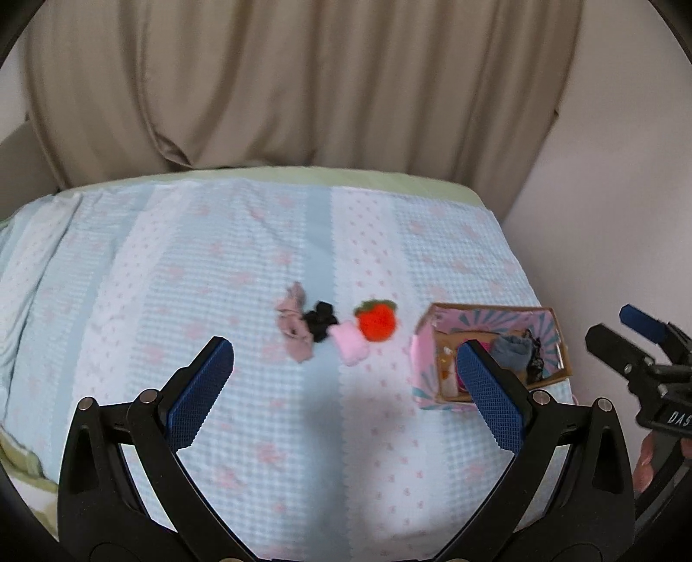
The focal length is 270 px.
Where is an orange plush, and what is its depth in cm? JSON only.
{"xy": [376, 317], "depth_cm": 47.1}
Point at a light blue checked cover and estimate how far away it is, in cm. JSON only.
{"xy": [318, 459], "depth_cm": 34.5}
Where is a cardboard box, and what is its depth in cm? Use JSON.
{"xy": [445, 324], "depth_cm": 48.2}
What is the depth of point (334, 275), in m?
0.58
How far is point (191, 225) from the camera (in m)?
0.62
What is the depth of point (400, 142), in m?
0.80
